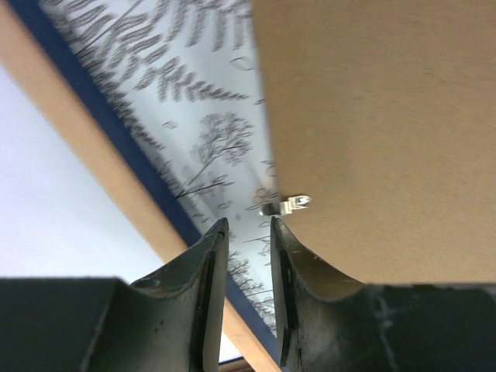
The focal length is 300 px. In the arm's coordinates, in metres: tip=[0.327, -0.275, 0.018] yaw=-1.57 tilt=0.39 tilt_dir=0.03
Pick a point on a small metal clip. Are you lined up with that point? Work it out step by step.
Small metal clip: at (300, 201)
Where the gripper would land: (248, 219)
Error right in the picture ≈ 0.025 m
Error up in the picture ≈ 0.011 m
Picture right, in the arm's axes = (cos(yaw), sin(yaw)) = (cos(-1.57), sin(-1.57)) = (0.001, -1.000)
Picture up, in the arm's axes = (-sin(yaw), cos(yaw)) = (1.000, 0.001)
Move = error right * picture right + error up * picture up = 0.025 * (0.001, -1.000) + 0.011 * (1.000, 0.001) = (0.011, -0.025) m
New position = tip + move = (0.327, -0.275) + (0.011, -0.025) = (0.338, -0.300) m
Length of the move = sqrt(0.011^2 + (-0.025)^2) = 0.027 m
Lined up (within 0.02 m)? 0.027 >= 0.02, so no
